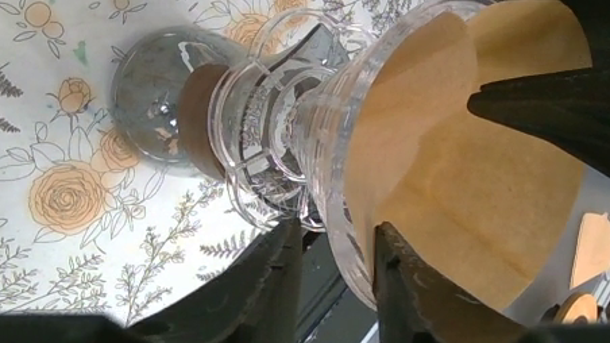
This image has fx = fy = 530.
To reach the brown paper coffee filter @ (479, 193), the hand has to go right.
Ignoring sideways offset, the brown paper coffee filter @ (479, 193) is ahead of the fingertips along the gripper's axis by 34 millimeters.
